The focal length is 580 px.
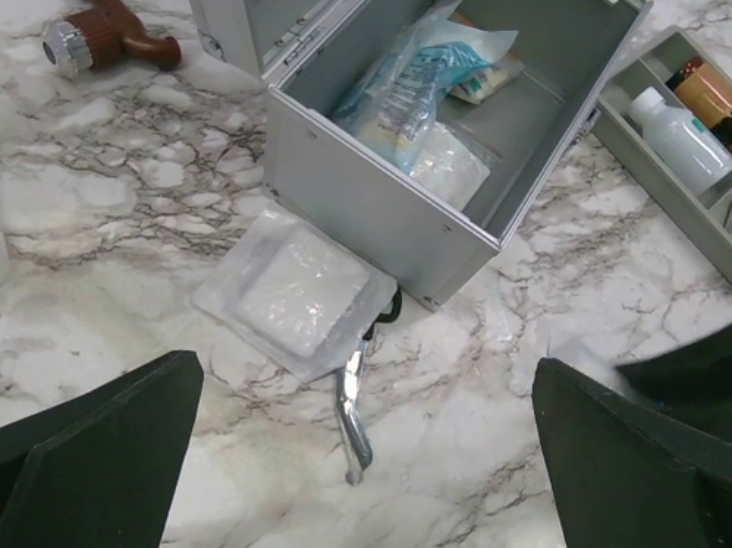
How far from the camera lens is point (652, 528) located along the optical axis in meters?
0.079

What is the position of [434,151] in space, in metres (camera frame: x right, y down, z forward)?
(0.054, -0.095, 0.451)

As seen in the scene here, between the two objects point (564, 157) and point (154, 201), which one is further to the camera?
point (564, 157)

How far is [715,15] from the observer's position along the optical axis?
611 millimetres

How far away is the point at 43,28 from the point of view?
444mm

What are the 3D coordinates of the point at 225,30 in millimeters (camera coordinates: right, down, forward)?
(-71, -123, 298)

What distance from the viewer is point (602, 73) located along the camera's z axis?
38.0 centimetres

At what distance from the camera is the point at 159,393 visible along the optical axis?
0.409ft

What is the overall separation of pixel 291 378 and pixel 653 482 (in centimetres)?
32.4

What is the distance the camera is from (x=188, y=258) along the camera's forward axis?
40.2 cm

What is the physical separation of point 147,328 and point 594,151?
0.399m

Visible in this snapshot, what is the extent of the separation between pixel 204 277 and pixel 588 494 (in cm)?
33.6

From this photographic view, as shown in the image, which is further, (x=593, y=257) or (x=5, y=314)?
(x=593, y=257)

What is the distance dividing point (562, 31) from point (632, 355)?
26.8cm

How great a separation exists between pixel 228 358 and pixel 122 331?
0.070m

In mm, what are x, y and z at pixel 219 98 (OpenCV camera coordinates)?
(-113, -135, 453)

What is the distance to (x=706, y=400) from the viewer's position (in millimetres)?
213

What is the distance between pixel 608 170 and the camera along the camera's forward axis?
19.90 inches

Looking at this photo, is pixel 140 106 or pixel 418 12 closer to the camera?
pixel 140 106

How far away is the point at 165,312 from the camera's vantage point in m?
0.386

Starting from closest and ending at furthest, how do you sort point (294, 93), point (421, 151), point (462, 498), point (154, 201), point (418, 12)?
point (294, 93)
point (462, 498)
point (154, 201)
point (421, 151)
point (418, 12)

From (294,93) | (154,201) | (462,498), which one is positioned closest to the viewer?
(294,93)

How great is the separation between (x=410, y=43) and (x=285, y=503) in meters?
0.334
